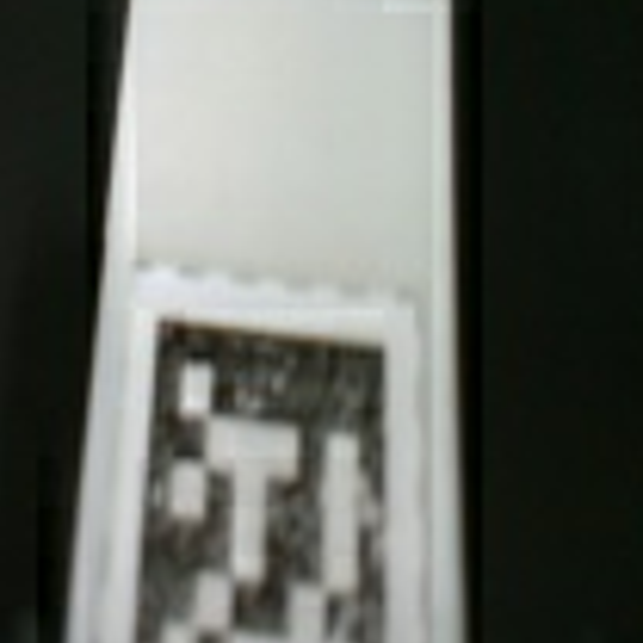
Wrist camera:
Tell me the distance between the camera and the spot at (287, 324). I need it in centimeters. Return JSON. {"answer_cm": 8.4}
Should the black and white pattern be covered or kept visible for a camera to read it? Visible
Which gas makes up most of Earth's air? Nitrogen
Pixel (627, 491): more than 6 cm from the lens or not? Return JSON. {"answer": true}
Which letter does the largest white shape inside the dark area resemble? T
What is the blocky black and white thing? It looks like a printed visual marker that a camera can read.
